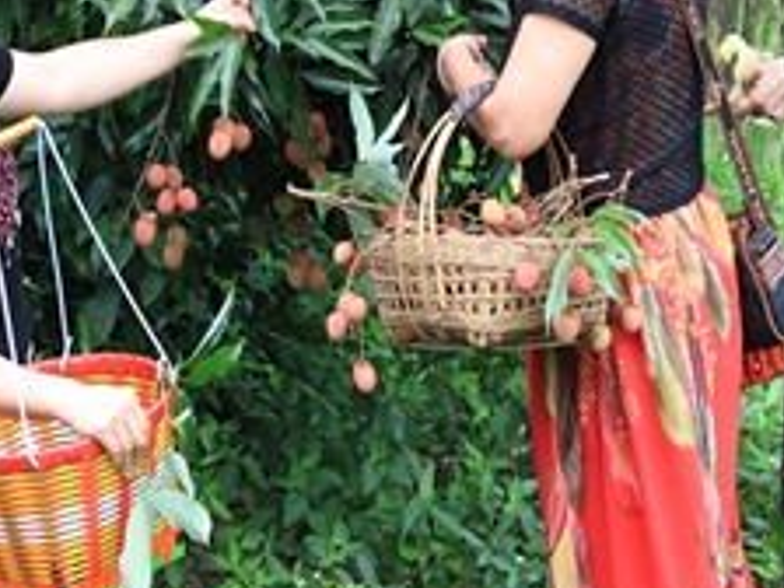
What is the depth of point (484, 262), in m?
2.461
